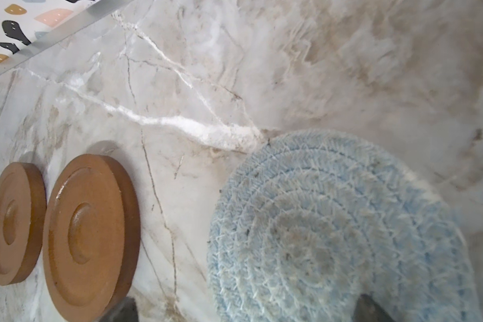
Q1. How far must you still advance to be level with the grey-blue coaster @ (323, 251), in cm? Return JSON.
A1. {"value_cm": 1.6}

Q2. For the hand to aim right at the grey-blue coaster @ (323, 251), up or down according to its camera? Return JSON.
A2. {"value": "up"}

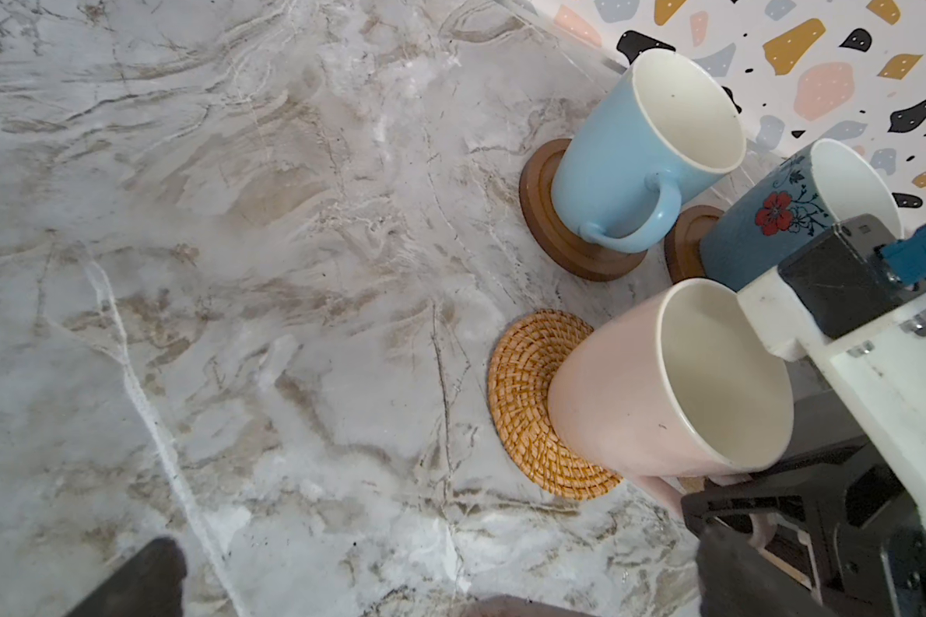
Q3. How far must you still advance to be level with the rattan coaster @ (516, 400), in cm? Return JSON.
A3. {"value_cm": 17.6}

